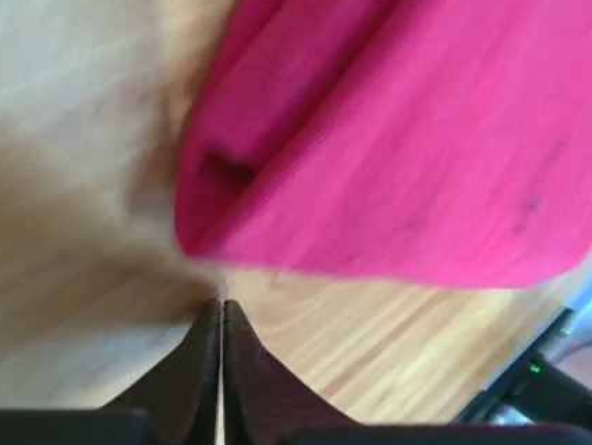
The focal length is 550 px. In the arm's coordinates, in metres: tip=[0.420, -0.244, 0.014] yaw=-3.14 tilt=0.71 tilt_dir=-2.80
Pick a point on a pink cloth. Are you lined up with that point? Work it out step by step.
Pink cloth: pixel (429, 106)
Going straight down, the gripper lands at: (214, 312)
Error right in the image ≈ 0.037 m
Error up in the image ≈ 0.060 m
Image right, in the arm's axes = (cos(yaw), sin(yaw)) = (cos(-3.14), sin(-3.14)) = (-1.000, -0.002)
Image up, in the arm's axes = (-sin(yaw), cos(yaw)) = (0.002, -1.000)
Move = error right × image right + error up × image up = 0.037 × (-1.000, -0.002) + 0.060 × (0.002, -1.000) = (-0.037, -0.060) m
New position = tip + move = (0.420, -0.244) + (-0.037, -0.060) = (0.383, -0.304) m
Length of the move = √((-0.037)² + (-0.060)²) = 0.070 m
Lined up (within 0.02 m)? 0.070 ≥ 0.02, so no
